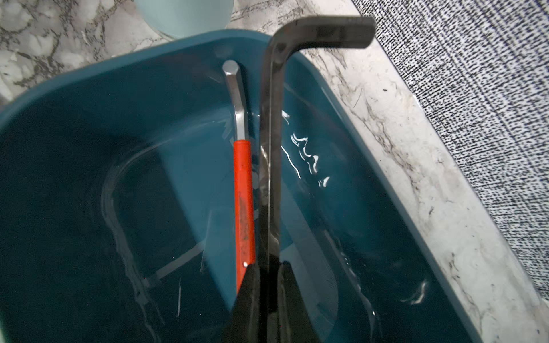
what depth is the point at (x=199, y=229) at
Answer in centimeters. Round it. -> 14 centimeters or so.
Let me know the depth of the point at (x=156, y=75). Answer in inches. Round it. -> Roughly 4 inches from the viewpoint.
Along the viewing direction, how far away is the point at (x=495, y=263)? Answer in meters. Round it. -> Estimated at 0.20 meters.
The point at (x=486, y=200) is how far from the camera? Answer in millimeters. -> It's roughly 208 millimeters from the lens.
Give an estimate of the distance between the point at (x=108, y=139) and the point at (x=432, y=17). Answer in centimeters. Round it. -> Roughly 31 centimeters in a straight line.
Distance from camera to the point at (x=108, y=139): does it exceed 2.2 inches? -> yep
